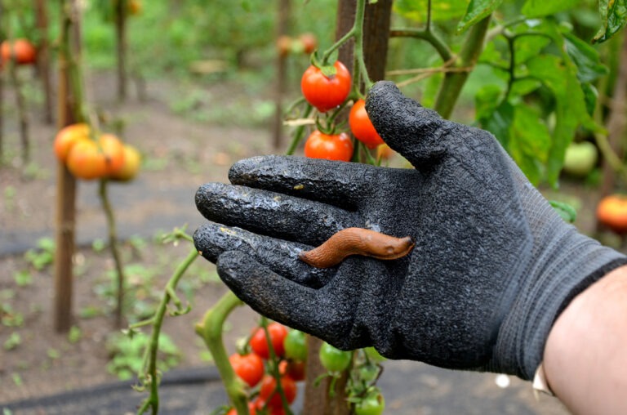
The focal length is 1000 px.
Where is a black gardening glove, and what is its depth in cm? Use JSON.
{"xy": [449, 265], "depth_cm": 53.0}
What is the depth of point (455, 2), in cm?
69.1
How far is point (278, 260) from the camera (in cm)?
55.7
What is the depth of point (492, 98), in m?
0.729
